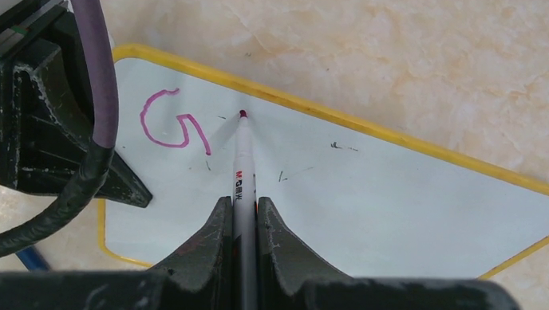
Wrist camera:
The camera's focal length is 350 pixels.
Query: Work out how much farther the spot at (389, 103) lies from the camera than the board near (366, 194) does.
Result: Estimated 16.6 cm.
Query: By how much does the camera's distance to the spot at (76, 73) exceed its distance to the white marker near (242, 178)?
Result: The spot at (76, 73) sits 3.5 cm further back.
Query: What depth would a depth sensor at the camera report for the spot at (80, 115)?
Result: Looks like 18.8 cm.
